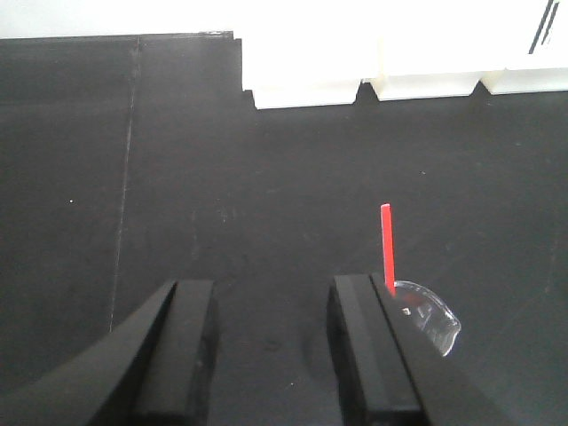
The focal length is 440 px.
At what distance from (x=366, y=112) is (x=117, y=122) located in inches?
11.97

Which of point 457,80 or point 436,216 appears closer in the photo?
point 436,216

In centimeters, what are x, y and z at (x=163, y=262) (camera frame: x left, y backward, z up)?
(9.6, -39.0, -6.0)

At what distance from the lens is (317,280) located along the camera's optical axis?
0.384 meters

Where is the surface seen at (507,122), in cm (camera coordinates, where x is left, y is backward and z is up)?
(-29.3, -55.1, 9.0)

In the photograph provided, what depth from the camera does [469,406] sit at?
0.224 ft

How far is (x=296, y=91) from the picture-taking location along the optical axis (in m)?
0.533

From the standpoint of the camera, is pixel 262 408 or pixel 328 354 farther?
pixel 328 354

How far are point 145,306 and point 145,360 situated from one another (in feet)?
0.063

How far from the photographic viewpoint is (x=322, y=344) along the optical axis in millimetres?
345

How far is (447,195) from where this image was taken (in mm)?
461

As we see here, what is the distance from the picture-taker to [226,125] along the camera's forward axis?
0.524 m

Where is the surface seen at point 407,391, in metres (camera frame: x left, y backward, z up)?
(-0.023, -0.075, -0.034)

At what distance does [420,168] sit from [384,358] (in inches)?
17.02

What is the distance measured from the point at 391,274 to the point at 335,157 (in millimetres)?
213

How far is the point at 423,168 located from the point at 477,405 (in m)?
0.445

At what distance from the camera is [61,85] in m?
0.566

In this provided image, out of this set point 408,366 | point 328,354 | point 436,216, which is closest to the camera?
point 408,366

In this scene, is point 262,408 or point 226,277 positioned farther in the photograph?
point 226,277

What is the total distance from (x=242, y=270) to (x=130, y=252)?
0.338ft

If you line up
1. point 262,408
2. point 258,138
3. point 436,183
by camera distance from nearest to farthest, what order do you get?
point 262,408 → point 436,183 → point 258,138

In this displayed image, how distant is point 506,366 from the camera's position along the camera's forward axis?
0.339 meters

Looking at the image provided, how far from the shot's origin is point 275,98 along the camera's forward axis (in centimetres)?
53.7
